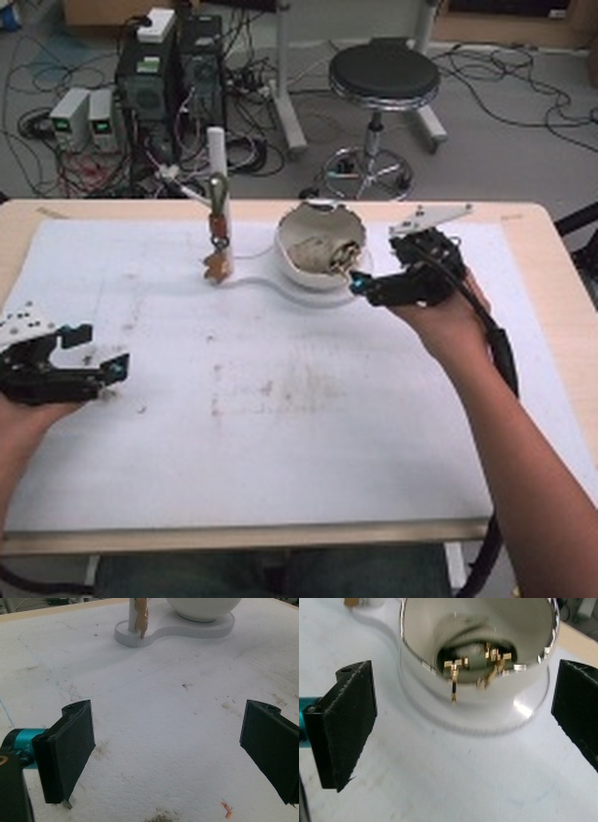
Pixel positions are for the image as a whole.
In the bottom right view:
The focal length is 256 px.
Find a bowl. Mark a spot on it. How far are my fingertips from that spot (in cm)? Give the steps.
Where the fingertips would meet: pixel (464, 705), depth: about 11.2 cm
Bowl: pixel (477, 638), depth: about 17.8 cm
Ahead = object depth - fingertip depth = 17.8 - 11.2 = 6.6 cm
Right of the fingertips: about 1.5 cm
Down from the fingertips: about -4.3 cm
Straight-line distance = sqrt(ahead^2 + right^2 + down^2) = sqrt(6.6^2 + 1.5^2 + (-4.3)^2) = 8.0 cm
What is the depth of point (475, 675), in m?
0.182
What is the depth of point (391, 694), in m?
0.257
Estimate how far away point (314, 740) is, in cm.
7.3
